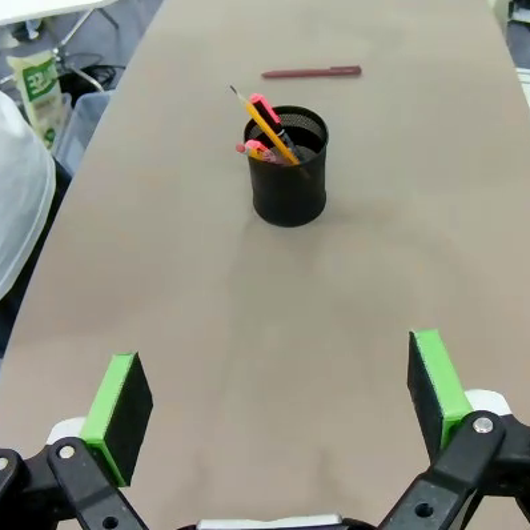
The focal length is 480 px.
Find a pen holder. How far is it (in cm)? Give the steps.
Location: (289, 193)
Edges: (249, 164), (323, 167)
Size in the image = sqrt((323 - 249)^2 + (167 - 164)^2) = 74 px
Real size: about 7.2 cm
Distance from the camera = focal length * real size / size in the image = 480 * 7.2 / 74 = 46.7 cm
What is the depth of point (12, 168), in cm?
61.6
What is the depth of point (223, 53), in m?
0.71
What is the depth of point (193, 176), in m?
0.57
